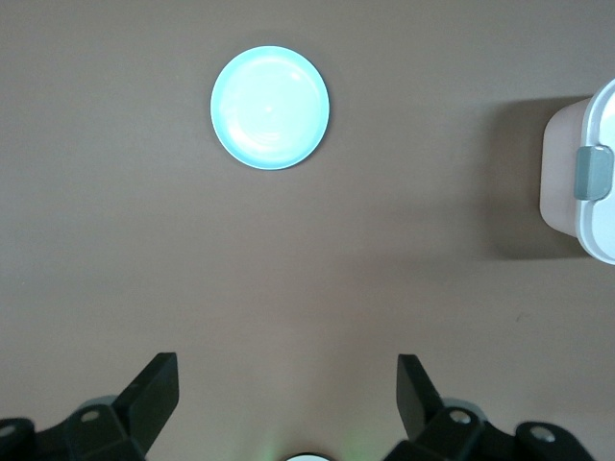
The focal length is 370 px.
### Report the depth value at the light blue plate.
58.9 cm

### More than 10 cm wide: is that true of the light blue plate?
yes

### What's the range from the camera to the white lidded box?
45.0 cm

